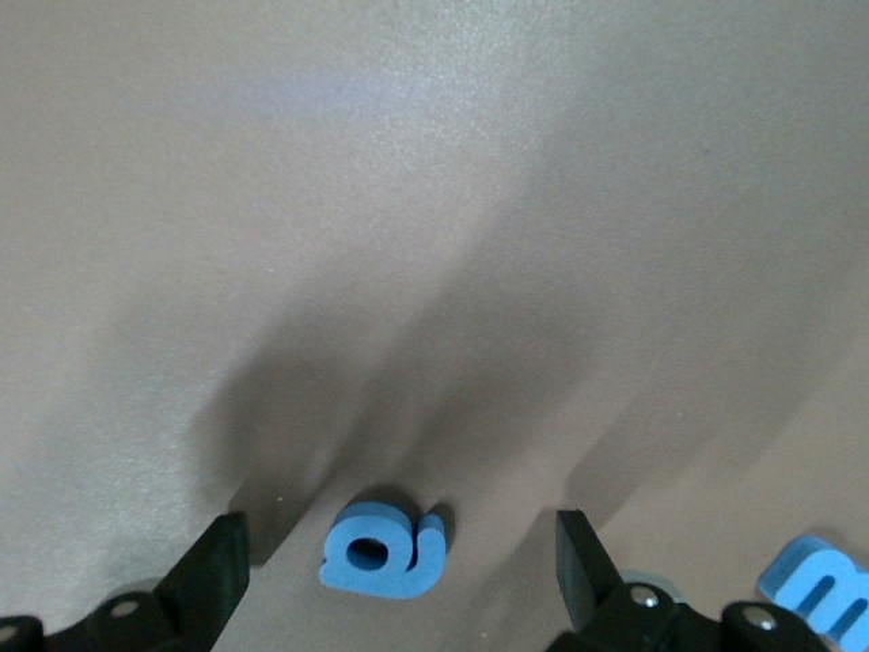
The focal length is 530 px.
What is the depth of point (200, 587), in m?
0.119
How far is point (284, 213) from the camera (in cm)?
13.2
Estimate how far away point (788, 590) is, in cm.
15.3
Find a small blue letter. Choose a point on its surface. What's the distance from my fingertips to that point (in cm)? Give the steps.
Where the fingertips would meet: pixel (403, 519), depth ≈ 16.4 cm
Small blue letter: pixel (372, 560), depth ≈ 14.6 cm
Forward = object depth - fingertip depth = 14.6 - 16.4 = -1.8 cm
Right of the fingertips ≈ -0.7 cm
Down from the fingertips ≈ 0.5 cm
Straight-line distance = sqrt(forward^2 + right^2 + down^2) = sqrt((-1.8)^2 + (-0.7)^2 + 0.5^2) = 2.0 cm
